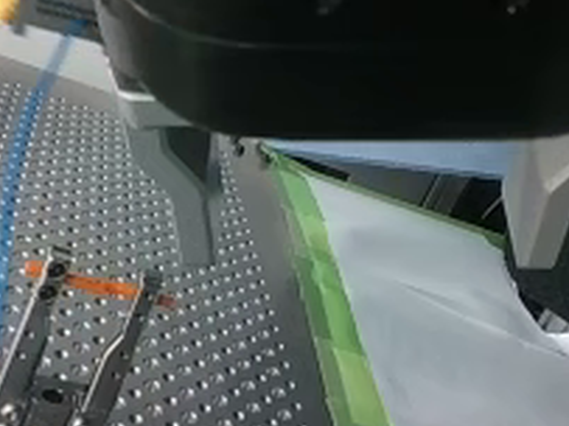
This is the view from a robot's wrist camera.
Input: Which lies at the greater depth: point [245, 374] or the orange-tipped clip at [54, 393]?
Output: point [245, 374]
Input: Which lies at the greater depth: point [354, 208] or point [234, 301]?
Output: point [354, 208]
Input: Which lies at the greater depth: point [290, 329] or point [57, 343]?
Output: point [290, 329]
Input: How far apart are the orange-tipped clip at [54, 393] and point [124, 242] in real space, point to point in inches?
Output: 14.2
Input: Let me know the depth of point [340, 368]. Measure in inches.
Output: 22.3
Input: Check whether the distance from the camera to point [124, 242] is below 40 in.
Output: Yes.
